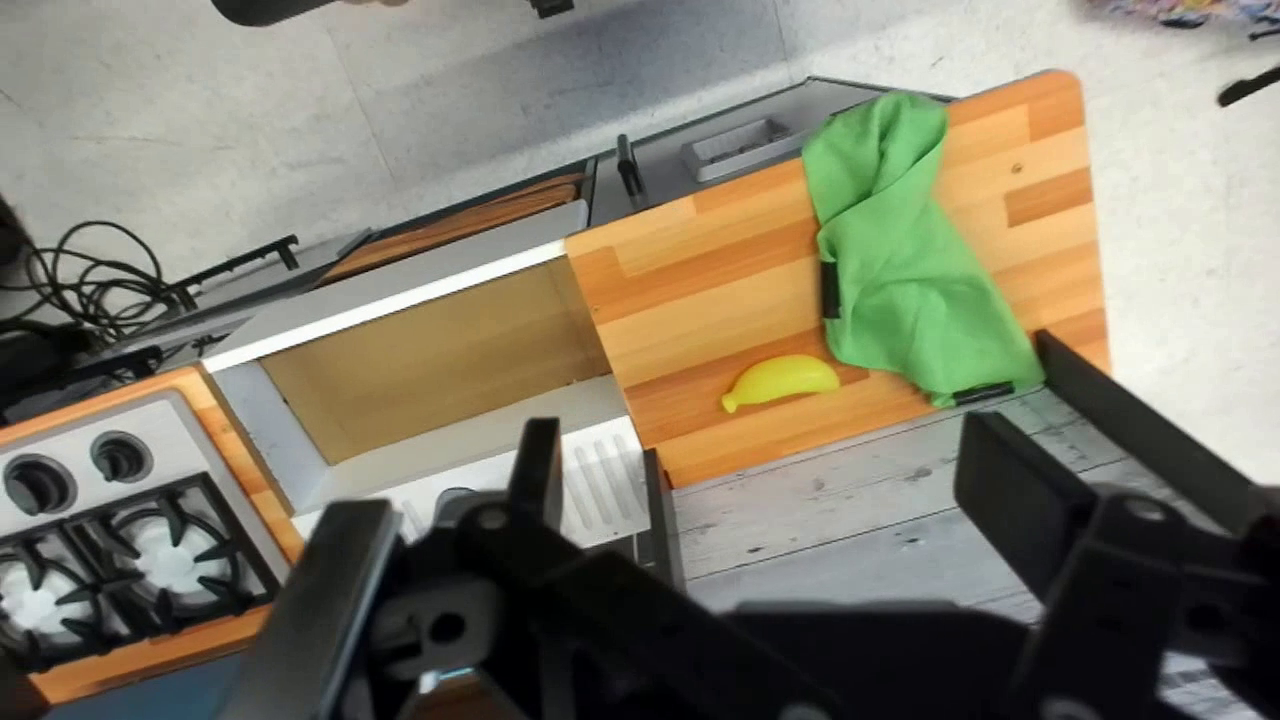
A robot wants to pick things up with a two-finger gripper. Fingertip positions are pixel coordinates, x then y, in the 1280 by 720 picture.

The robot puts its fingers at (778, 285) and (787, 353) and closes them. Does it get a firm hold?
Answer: No

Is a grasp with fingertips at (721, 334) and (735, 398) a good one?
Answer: No

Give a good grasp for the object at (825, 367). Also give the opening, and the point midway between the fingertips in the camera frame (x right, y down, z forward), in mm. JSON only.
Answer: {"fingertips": [[779, 335], [791, 406]], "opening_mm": 66, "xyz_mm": [120, 10, 600]}

